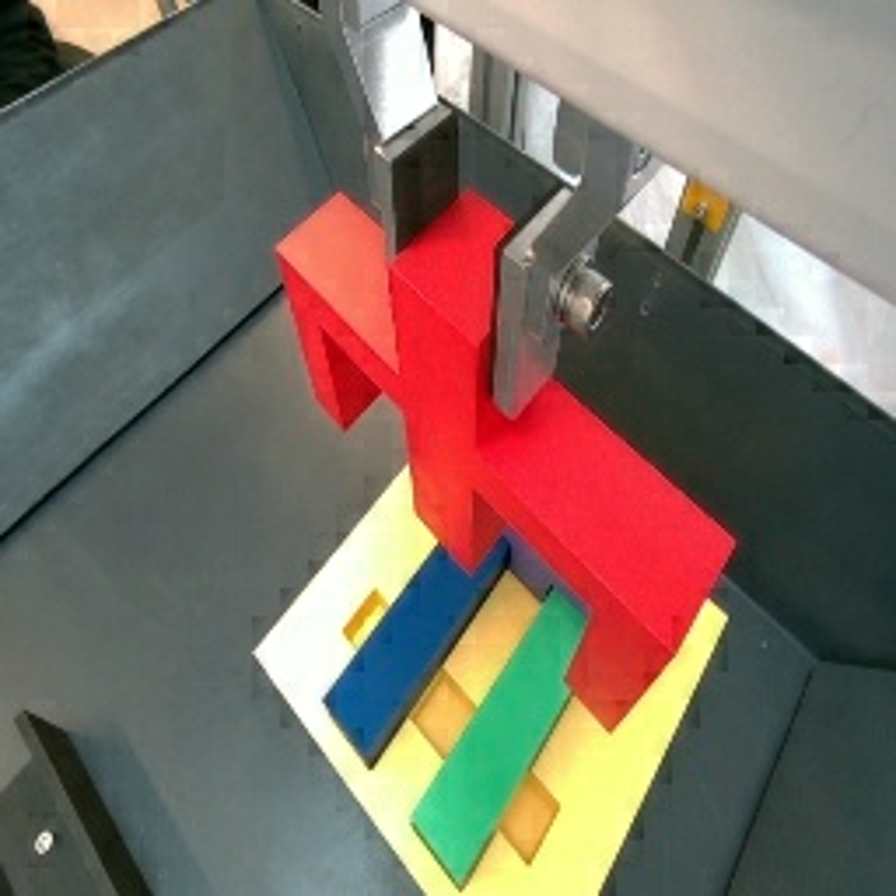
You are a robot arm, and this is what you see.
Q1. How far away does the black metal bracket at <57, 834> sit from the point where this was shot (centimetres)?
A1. 35.8 centimeters

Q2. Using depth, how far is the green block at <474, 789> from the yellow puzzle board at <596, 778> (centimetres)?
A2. 8.2 centimeters

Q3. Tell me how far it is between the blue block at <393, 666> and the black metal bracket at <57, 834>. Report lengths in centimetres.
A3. 24.4 centimeters

